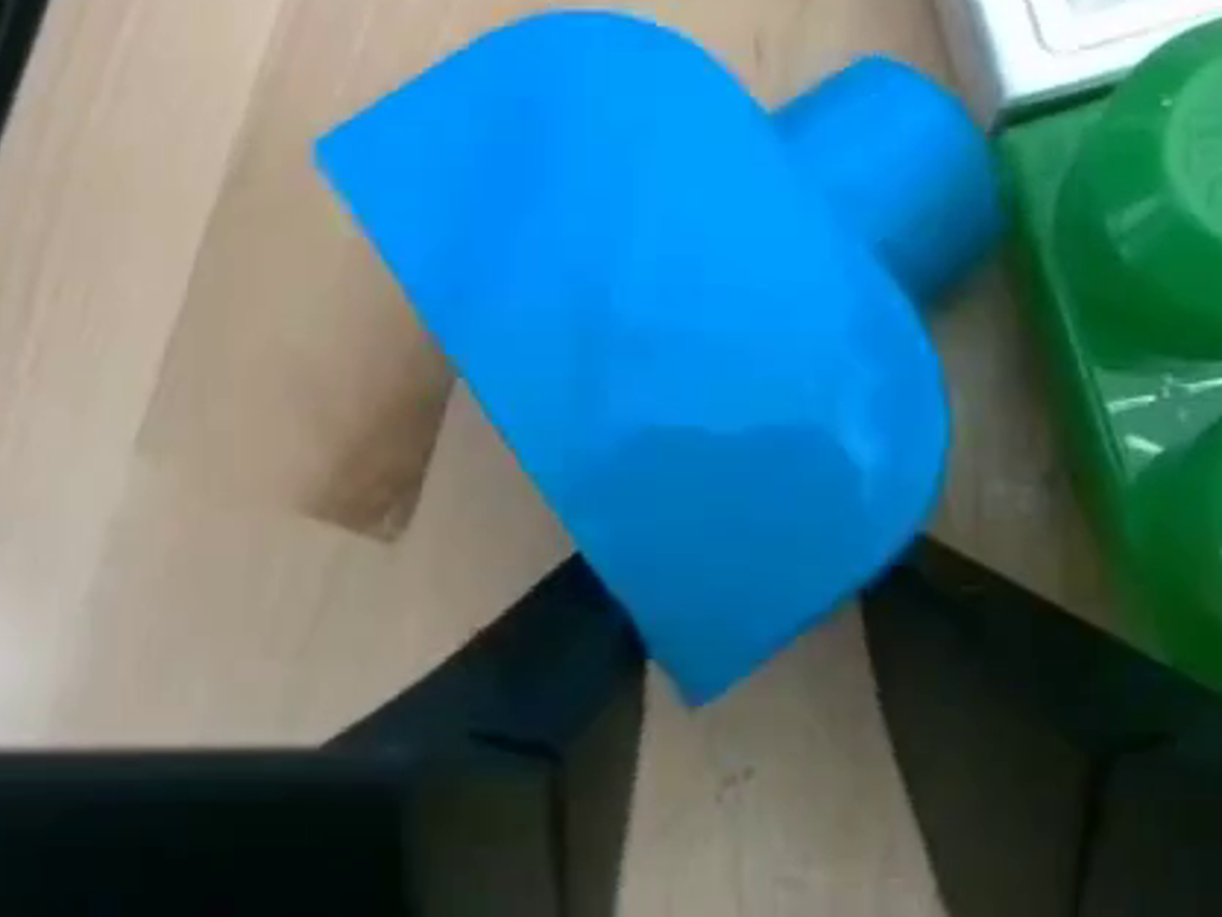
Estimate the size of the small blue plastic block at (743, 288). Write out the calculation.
Real size ≈ 5.4 cm
Opposite edges: (557, 14), (912, 538)
Apparent size = √((912 - 557)² + (538 - 14)²) = 633 px
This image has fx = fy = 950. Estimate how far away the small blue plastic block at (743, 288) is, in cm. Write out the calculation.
Distance from the camera = focal length · real size / apparent size = 950 · 5.4 / 633 = 8.1 cm
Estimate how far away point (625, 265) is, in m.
0.079
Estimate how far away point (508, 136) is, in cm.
8.0
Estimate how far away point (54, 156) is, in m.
0.148
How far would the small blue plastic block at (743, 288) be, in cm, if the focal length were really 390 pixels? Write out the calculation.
Distance from the camera = focal length · real size / apparent size = 390 · 5.4 / 633 = 3.3 cm
